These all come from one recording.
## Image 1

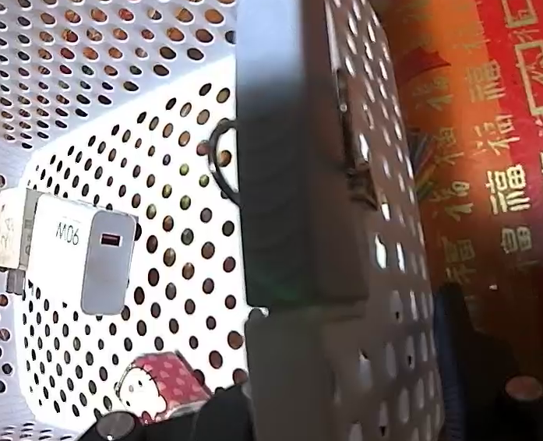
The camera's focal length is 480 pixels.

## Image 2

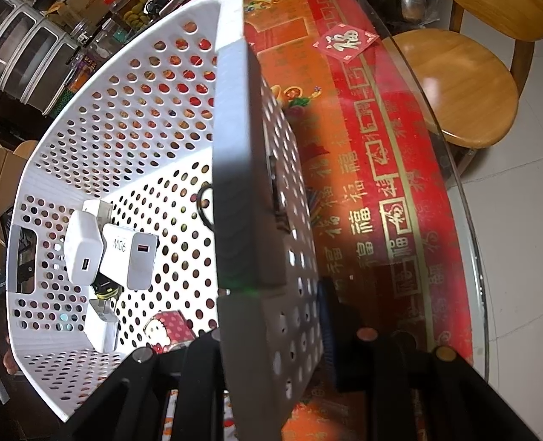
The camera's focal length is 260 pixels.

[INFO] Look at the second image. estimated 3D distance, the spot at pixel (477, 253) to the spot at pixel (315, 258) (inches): 5
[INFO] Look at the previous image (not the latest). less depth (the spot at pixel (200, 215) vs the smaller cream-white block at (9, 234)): spot at pixel (200, 215)
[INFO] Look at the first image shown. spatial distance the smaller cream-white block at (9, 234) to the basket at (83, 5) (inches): 6
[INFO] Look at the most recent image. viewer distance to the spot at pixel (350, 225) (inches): 7
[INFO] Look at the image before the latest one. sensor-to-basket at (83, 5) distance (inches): 7
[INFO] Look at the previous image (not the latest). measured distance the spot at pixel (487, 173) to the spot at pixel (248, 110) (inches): 5
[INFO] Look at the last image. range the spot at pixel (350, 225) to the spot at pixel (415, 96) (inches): 5
